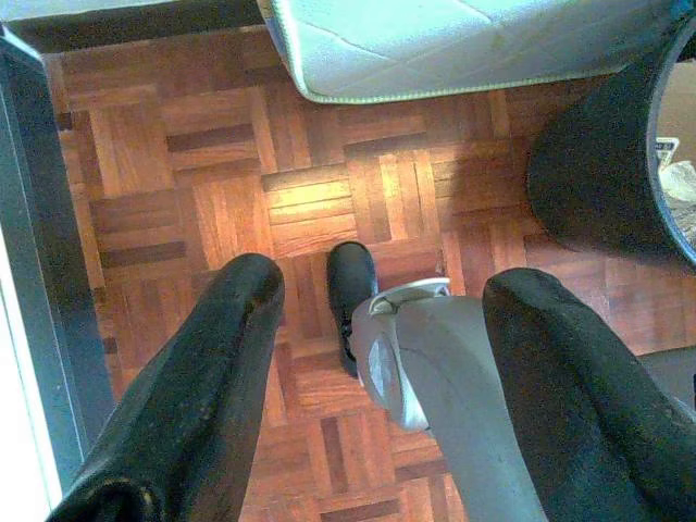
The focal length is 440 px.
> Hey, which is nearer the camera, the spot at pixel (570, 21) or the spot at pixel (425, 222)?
The closer one is the spot at pixel (570, 21).
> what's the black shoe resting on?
the wooden parquet floor
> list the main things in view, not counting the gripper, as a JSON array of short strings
["black shoe", "parquet floor", "white padded item with piped edge", "dark round bin"]
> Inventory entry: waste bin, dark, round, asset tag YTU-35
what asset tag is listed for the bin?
YTU-35
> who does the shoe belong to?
can't tell from the photo
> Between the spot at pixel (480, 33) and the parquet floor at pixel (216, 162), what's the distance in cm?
Around 38.3 centimetres, point to point.
